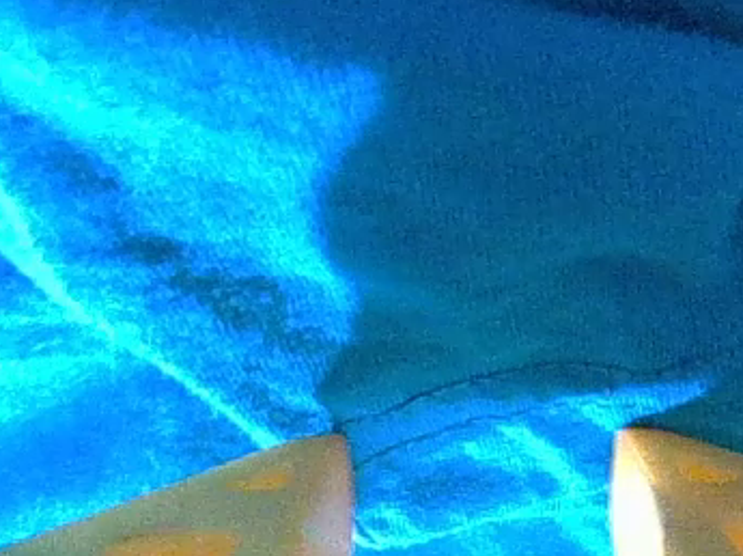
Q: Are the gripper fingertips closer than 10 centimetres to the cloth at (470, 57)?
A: yes
